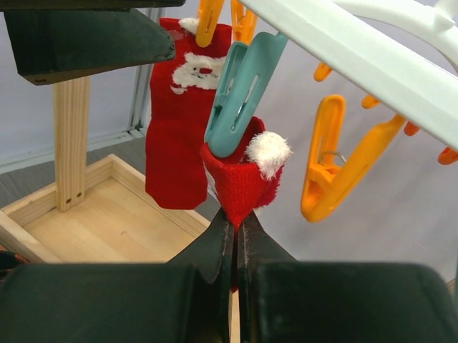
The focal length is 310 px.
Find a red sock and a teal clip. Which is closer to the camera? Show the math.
Red sock: at (184, 80), depth: about 28.0 cm
Teal clip: at (252, 61), depth: about 12.8 cm
Comparison: 12.8 < 28.0
Closer to the camera: teal clip
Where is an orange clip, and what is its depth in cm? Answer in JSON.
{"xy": [210, 17], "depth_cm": 25.5}
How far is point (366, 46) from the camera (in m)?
0.10
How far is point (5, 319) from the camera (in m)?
0.03
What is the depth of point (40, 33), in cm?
14.6
